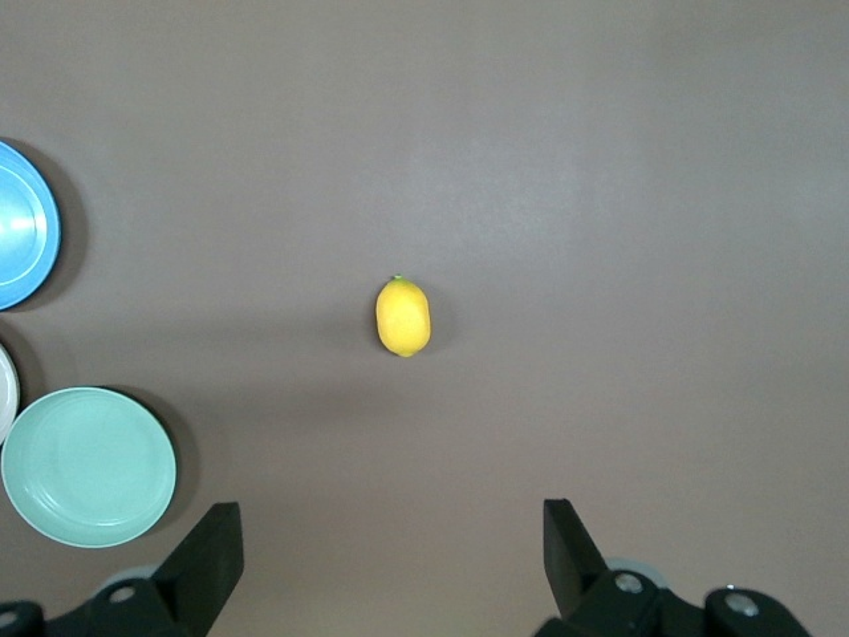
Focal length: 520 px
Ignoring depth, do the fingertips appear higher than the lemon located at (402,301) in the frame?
No.
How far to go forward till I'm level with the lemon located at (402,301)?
Around 0.402 meters to go.
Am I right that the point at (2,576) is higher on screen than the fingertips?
No.
